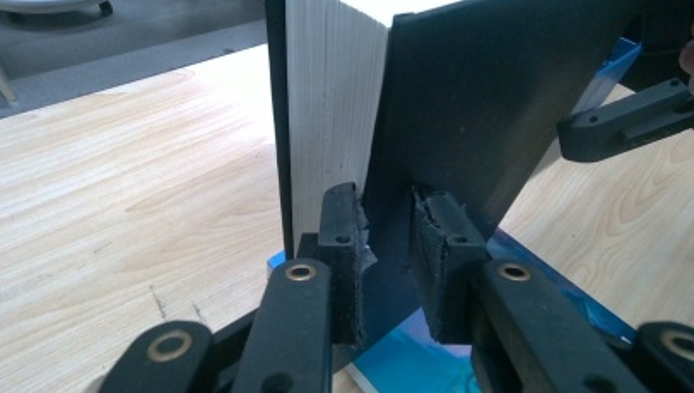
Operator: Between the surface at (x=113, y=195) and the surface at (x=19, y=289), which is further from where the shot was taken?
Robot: surface at (x=113, y=195)
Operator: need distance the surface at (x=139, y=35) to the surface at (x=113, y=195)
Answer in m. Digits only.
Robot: 1.567
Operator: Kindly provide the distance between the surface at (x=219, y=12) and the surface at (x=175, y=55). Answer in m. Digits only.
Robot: 0.416
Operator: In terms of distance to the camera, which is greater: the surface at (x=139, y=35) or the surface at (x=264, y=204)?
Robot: surface at (x=139, y=35)
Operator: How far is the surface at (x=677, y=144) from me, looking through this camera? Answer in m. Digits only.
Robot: 0.465
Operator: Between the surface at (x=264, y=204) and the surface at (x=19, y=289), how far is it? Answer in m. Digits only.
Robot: 0.187
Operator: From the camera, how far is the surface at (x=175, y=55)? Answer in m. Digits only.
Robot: 1.494
